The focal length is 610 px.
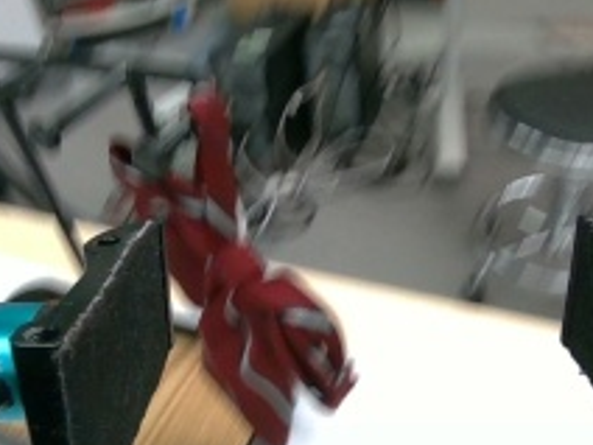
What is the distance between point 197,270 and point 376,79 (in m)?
1.701

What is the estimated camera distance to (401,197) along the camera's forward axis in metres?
1.656

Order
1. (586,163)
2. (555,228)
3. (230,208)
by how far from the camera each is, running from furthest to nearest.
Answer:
(555,228) → (586,163) → (230,208)

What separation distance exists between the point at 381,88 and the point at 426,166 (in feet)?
1.064

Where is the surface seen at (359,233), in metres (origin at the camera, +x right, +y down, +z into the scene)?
(0.161, 0.029, 1.554)

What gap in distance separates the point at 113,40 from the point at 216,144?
8.703 ft

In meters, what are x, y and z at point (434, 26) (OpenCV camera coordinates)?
(0.598, -0.844, 2.628)

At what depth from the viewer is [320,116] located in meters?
1.777

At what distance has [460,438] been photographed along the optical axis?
0.993ft

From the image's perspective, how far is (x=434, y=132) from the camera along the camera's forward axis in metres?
1.849

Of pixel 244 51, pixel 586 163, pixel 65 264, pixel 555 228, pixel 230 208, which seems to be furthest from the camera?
pixel 244 51

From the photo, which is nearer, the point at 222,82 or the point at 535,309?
the point at 535,309

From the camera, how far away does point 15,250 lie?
46.5cm

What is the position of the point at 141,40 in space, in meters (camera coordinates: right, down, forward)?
(-0.673, -0.790, 2.659)

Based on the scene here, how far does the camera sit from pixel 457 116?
5.809 ft

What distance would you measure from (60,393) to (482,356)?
0.313 m

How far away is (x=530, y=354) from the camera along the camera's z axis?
1.122 feet

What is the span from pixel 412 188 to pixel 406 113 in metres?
0.437

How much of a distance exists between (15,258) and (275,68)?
4.071ft

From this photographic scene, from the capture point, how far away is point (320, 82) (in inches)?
68.17

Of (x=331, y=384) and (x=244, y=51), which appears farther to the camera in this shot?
(x=244, y=51)

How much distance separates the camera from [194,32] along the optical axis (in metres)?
2.653

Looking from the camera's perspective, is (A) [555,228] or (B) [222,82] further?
(B) [222,82]
